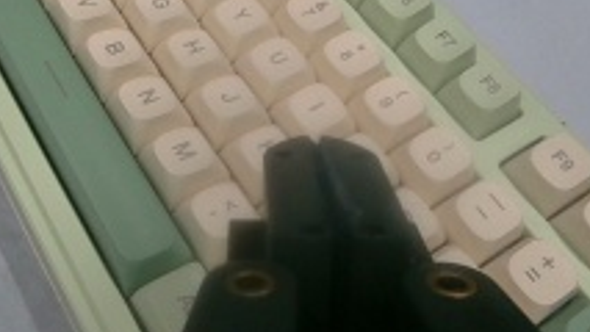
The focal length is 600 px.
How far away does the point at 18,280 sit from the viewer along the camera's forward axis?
0.494 ft

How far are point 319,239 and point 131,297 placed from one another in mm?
71

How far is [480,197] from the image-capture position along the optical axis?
0.152 m

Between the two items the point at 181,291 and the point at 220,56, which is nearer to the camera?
the point at 181,291

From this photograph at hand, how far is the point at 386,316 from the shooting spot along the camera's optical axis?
78 mm

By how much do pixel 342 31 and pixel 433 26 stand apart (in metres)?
0.027

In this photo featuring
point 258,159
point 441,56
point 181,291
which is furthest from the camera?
point 441,56

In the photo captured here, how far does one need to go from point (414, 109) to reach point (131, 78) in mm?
76

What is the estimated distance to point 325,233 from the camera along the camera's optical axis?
0.079 meters

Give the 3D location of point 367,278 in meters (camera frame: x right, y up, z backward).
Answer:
(0.009, -0.014, -0.077)

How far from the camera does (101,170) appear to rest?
14.2cm

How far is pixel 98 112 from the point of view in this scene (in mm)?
151

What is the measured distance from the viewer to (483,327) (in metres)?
0.065

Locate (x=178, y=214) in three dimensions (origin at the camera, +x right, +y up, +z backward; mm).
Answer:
(-28, -12, -142)

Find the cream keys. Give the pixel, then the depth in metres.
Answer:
(234,59), 0.173 metres

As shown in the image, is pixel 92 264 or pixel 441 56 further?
pixel 441 56

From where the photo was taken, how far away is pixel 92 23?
164 mm

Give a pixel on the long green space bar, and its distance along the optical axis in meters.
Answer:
(54, 117), 0.147 meters
